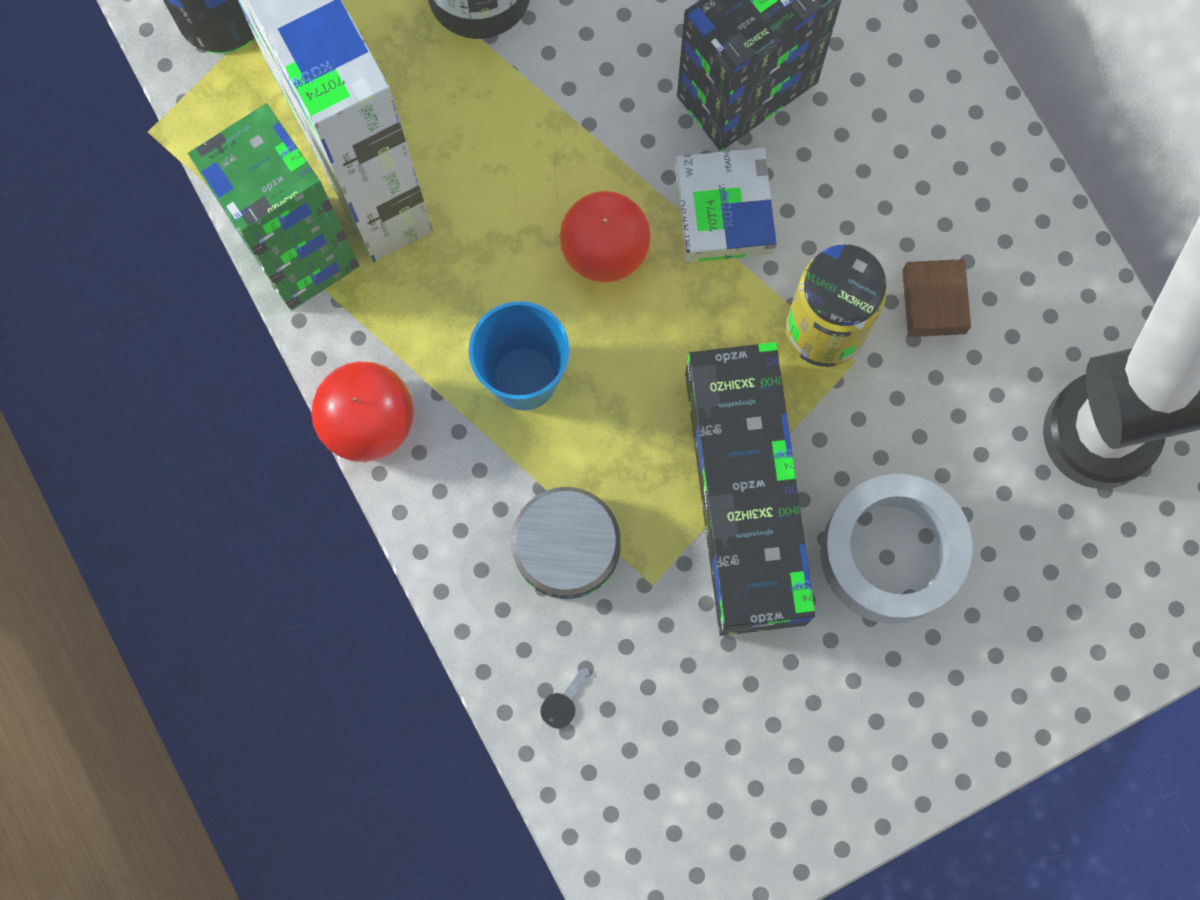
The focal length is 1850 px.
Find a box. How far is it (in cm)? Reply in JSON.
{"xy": [748, 489], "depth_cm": 140.1}
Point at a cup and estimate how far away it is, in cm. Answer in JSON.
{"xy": [519, 353], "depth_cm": 149.2}
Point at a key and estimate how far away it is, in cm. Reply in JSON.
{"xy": [562, 703], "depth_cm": 143.9}
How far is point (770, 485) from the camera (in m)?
1.401
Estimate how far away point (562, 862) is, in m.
1.419
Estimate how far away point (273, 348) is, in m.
2.117
